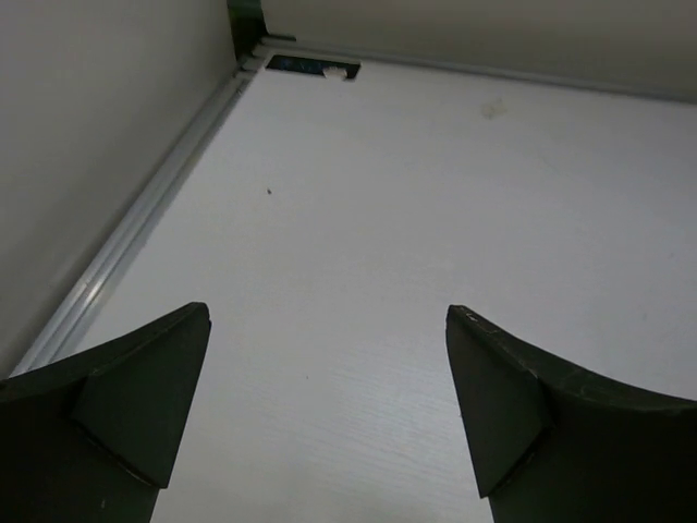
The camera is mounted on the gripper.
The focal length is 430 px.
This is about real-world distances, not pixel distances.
The straight-line distance between the spot at (393, 458) and the spot at (354, 238) is 17 cm.
The straight-line distance between the spot at (581, 211) and the spot at (655, 224) is 6 cm.
The straight-line distance between the spot at (343, 448) and the spot at (217, 482) is 8 cm.
Relative to the camera, the spot at (662, 69) sits at a depth of 44 cm.
Measured from the camera, the spot at (393, 458) is 27 cm away.
Comparing the spot at (217, 482) and the spot at (354, 238), the smaller distance from the camera belongs to the spot at (217, 482).
